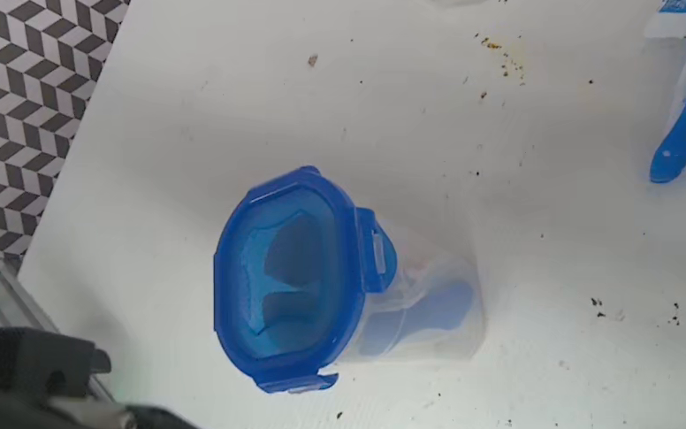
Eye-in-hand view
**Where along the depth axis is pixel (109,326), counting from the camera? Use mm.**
533 mm

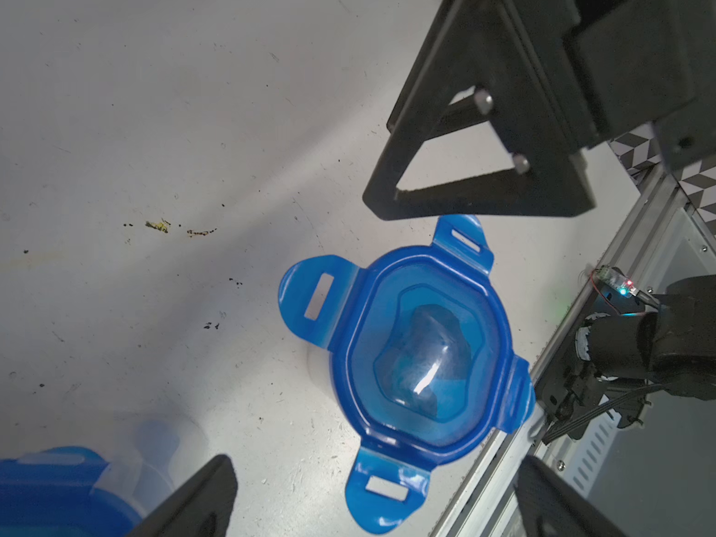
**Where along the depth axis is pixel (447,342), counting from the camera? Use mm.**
138 mm

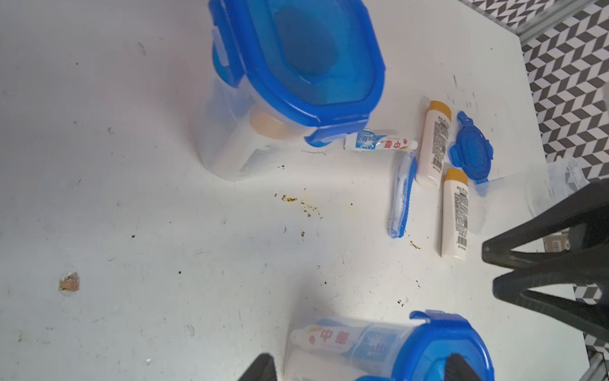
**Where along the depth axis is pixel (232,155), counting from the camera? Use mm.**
219 mm

